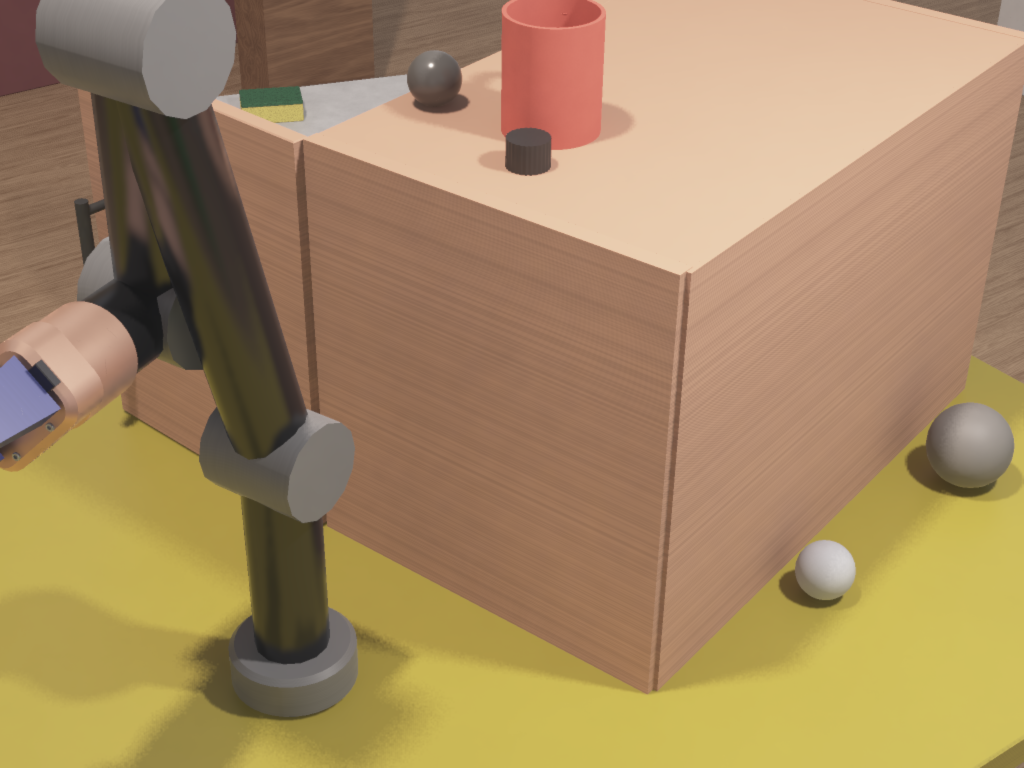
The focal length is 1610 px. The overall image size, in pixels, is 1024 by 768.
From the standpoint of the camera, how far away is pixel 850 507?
1.318 m

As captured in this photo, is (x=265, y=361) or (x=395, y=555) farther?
(x=395, y=555)

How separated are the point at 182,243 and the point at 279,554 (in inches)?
10.01

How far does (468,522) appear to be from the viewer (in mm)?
1174

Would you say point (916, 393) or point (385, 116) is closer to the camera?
point (385, 116)

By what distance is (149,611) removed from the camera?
1199 mm

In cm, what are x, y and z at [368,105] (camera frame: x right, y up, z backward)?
(-23.1, 44.9, -259.2)

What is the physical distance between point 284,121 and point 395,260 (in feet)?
4.884

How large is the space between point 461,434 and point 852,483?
1.194 ft

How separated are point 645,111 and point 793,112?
107 millimetres

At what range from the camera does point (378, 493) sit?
4.027 feet

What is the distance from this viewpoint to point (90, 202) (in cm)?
339.3

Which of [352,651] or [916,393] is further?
[916,393]

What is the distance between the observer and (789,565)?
1254 mm

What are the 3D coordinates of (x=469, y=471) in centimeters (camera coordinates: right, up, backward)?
(-3.0, -6.2, -114.9)

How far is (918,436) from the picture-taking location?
140.7 centimetres

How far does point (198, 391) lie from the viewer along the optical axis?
1324 millimetres
